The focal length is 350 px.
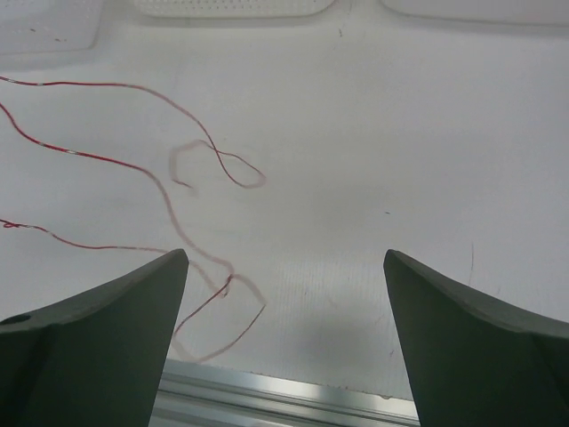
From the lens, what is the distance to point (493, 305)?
0.083 m

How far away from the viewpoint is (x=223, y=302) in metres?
0.377

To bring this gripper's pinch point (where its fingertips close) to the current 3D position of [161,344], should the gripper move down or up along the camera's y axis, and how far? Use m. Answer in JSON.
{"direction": "down", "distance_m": 0.028}

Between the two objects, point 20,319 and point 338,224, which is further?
point 338,224

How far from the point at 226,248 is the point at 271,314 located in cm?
9.0

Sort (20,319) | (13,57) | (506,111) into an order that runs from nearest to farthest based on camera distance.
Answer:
(20,319), (506,111), (13,57)

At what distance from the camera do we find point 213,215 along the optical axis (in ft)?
1.327

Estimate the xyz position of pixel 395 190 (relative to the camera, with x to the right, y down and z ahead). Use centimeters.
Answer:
(11.5, -2.4, 37.9)

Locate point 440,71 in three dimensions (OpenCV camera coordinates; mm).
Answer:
(178, -167, 410)

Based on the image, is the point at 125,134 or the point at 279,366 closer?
the point at 279,366

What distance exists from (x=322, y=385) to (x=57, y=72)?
0.562 metres

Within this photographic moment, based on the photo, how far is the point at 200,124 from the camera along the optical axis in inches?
17.35

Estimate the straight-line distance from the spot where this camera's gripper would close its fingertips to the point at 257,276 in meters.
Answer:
0.237

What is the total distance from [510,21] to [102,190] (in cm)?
53.9

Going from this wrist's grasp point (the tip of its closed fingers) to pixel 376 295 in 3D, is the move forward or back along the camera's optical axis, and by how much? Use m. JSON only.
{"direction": "forward", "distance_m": 0.205}

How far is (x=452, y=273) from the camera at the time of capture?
0.349 meters

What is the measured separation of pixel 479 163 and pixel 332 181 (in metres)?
0.160

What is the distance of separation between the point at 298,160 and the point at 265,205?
6.5 centimetres

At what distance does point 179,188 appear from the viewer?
421 mm

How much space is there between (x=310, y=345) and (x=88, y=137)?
0.398 meters

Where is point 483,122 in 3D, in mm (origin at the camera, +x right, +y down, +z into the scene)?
(216, -101, 386)

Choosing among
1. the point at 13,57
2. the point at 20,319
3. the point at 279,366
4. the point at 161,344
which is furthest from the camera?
the point at 13,57

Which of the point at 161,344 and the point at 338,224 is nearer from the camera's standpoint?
the point at 161,344

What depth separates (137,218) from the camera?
0.420 meters

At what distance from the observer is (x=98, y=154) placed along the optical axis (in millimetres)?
455

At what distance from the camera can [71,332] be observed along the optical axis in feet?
0.226

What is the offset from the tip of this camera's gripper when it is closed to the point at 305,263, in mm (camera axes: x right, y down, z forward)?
(18, 38, 224)
